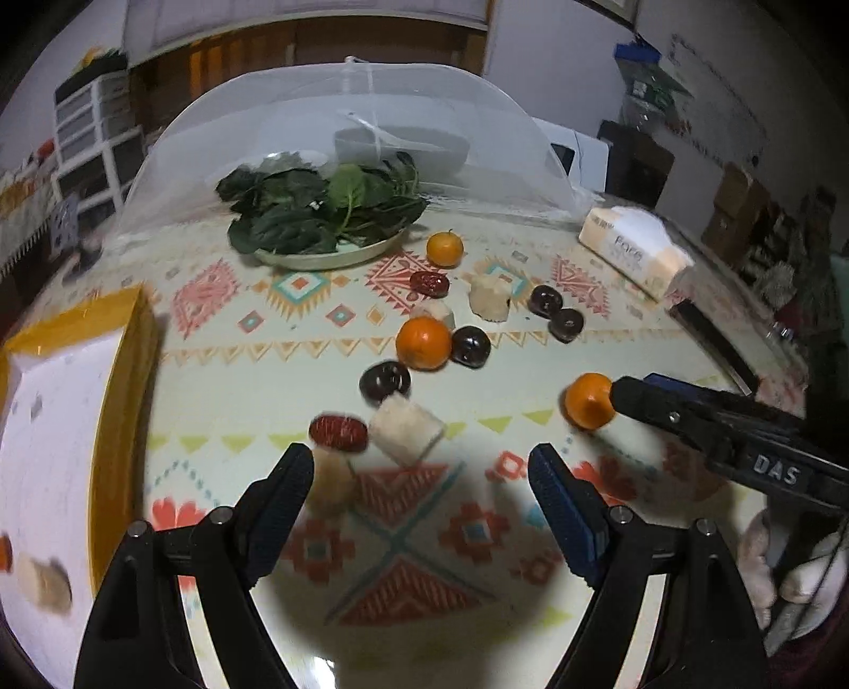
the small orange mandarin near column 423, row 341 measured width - 3.3 centimetres.
